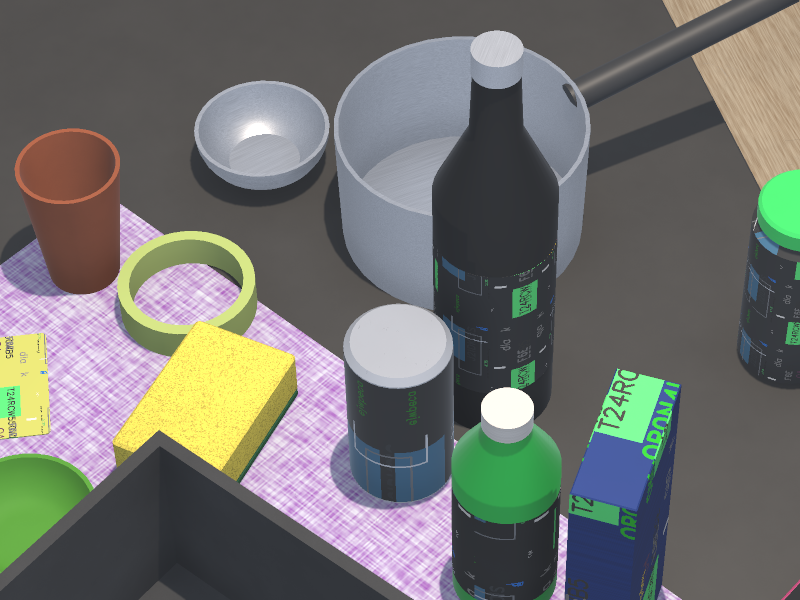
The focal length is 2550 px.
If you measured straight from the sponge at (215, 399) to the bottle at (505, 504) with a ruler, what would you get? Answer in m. 0.24 metres
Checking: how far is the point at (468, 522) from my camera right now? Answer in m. 1.48 metres
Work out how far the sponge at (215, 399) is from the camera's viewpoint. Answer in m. 1.61 metres
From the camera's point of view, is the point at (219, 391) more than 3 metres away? no
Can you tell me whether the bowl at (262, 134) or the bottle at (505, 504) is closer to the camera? the bottle
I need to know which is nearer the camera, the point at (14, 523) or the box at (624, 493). the box at (624, 493)
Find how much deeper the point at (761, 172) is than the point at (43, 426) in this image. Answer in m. 1.11 metres
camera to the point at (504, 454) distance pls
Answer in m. 1.45 metres
